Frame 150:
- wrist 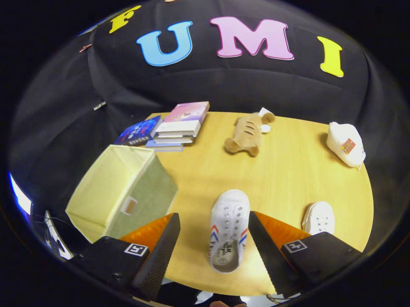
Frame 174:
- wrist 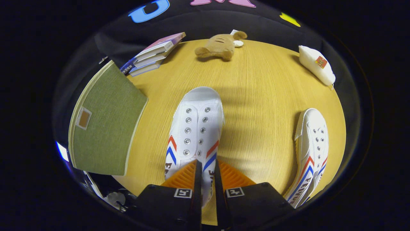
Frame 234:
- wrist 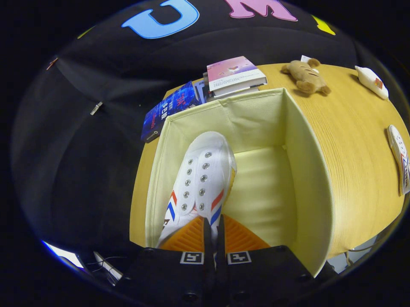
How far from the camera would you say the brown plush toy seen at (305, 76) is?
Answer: about 28 centimetres
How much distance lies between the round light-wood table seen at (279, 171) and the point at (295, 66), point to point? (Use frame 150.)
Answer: about 57 centimetres
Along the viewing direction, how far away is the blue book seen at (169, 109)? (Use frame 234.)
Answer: about 45 centimetres
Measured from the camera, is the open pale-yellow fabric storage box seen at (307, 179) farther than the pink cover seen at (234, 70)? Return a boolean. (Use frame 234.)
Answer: false
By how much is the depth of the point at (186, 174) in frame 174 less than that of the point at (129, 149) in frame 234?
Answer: 70 centimetres
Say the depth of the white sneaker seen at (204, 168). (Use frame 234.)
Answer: about 16 centimetres
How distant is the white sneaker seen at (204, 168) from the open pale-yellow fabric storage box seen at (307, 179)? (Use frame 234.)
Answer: about 13 centimetres
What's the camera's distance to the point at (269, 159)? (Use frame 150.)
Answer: about 41 centimetres
